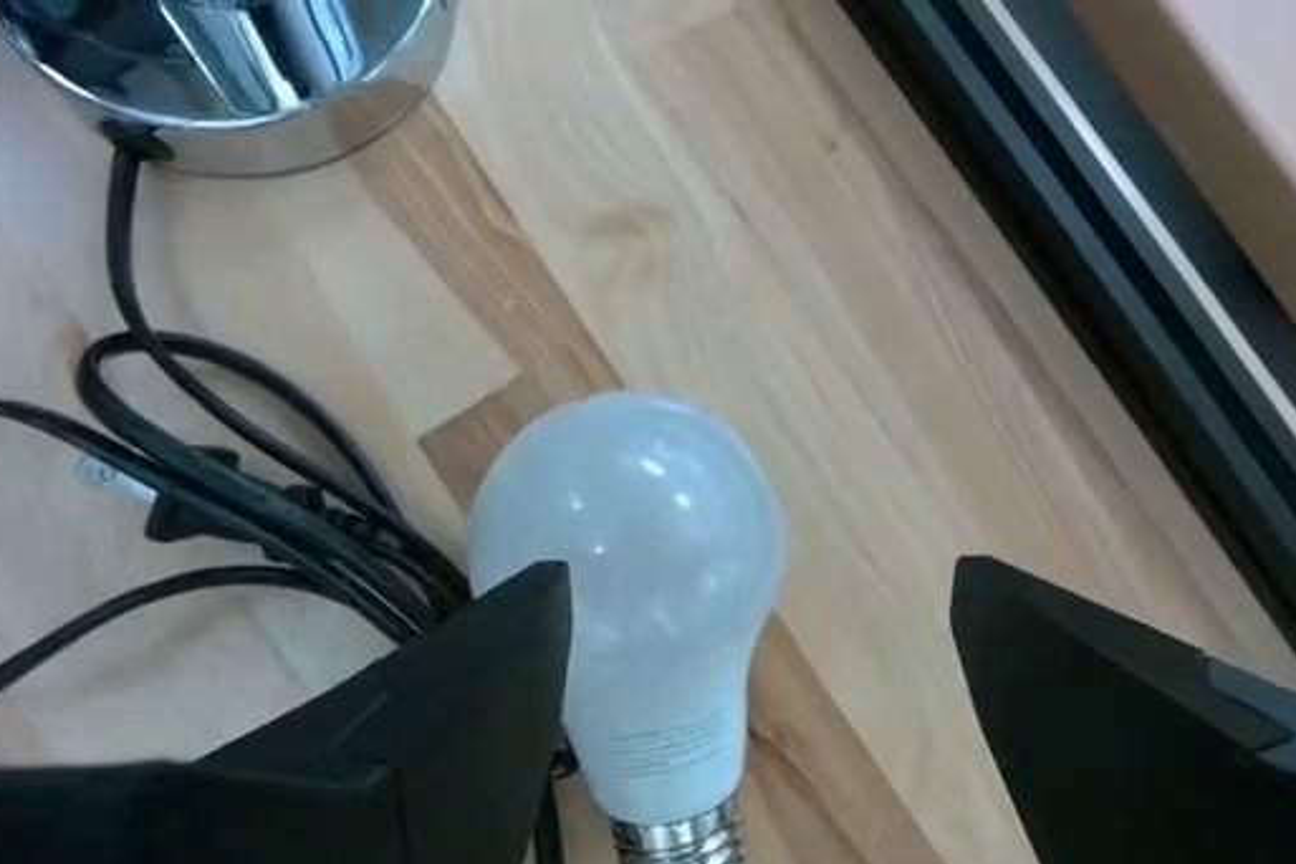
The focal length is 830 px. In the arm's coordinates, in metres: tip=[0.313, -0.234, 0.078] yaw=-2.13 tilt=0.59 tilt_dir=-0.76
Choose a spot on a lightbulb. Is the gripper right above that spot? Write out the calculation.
Lightbulb: at (625, 632)
Spot straight below the gripper: (744, 597)
Error right in the picture ≈ -0.020 m
Error up in the picture ≈ -0.006 m
Picture right, in the arm's axes = (cos(yaw), sin(yaw)) = (cos(-2.13), sin(-2.13)) = (-0.531, -0.848)
Picture up, in the arm's axes = (-sin(yaw), cos(yaw)) = (0.848, -0.531)
Move = error right × picture right + error up × picture up = -0.020 × (-0.531, -0.848) + (-0.006) × (0.848, -0.531) = (0.006, 0.020) m
New position = tip + move = (0.313, -0.234) + (0.006, 0.020) = (0.319, -0.214) m
Distance to move = √(0.006² + 0.020²) = 0.021 m
Lined up (within 0.02 m)? 0.021 ≥ 0.02, so no
